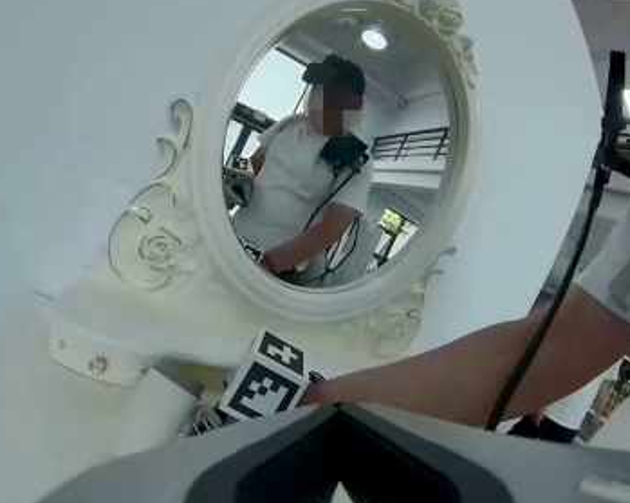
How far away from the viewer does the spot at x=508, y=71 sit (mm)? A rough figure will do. 535 millimeters
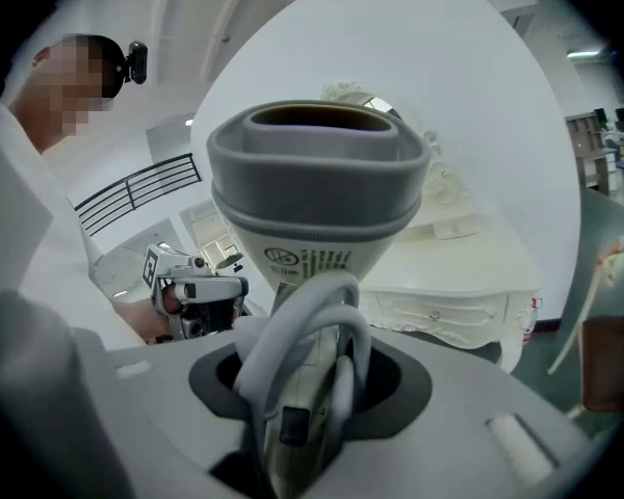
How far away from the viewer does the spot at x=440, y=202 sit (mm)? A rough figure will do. 569 millimeters
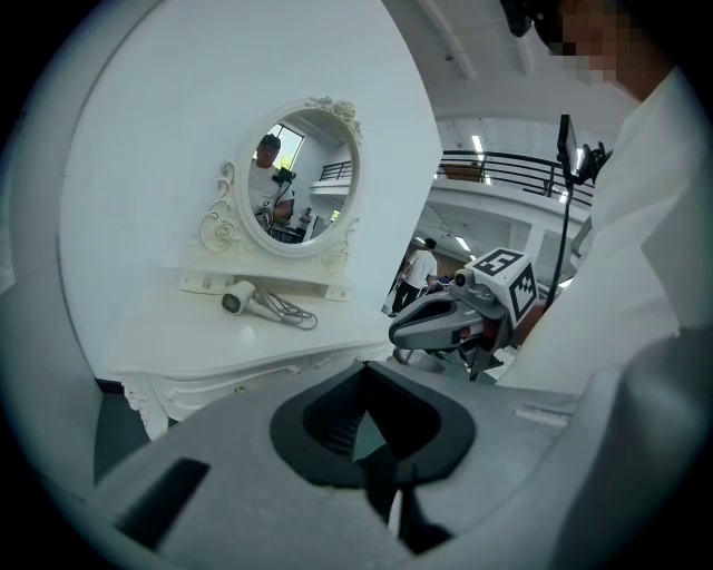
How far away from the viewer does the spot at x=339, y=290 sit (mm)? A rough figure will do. 818 millimeters
